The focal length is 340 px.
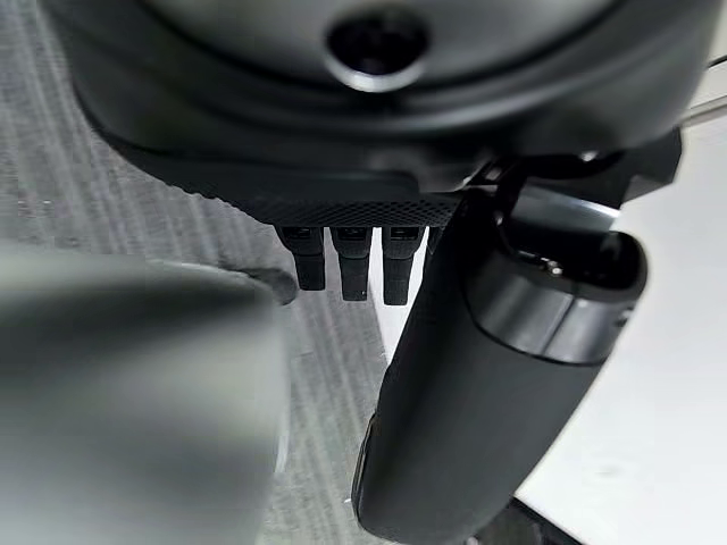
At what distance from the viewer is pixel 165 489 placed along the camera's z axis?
5.74 inches

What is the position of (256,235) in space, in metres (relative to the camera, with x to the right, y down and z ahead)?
(-0.212, -0.087, 0.589)

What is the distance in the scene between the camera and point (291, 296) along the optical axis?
62.6 cm

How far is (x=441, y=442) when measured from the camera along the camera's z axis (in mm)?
83

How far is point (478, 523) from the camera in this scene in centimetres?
9.7

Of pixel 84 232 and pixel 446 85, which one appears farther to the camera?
pixel 84 232

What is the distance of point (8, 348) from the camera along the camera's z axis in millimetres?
119

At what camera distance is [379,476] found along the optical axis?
9.8cm

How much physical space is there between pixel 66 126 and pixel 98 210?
4.66 inches

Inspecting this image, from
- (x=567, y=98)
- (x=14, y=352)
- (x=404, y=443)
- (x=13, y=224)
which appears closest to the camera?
(x=567, y=98)

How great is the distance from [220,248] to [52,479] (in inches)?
19.77

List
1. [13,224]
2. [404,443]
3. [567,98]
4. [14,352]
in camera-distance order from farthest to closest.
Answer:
1. [13,224]
2. [14,352]
3. [404,443]
4. [567,98]

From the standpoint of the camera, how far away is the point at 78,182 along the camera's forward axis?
488 millimetres

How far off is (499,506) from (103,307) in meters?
0.17

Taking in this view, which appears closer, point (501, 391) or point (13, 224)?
point (501, 391)

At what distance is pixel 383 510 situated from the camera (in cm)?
10.1

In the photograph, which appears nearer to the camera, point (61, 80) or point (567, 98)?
point (567, 98)

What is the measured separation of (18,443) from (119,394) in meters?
0.04

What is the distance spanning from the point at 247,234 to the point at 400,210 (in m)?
0.55

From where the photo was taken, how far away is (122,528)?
12.6cm

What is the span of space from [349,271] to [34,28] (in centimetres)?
63.6

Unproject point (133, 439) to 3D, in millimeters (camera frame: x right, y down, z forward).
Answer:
(-99, 62, 138)

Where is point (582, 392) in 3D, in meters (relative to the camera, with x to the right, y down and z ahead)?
(0.039, 0.021, 0.067)
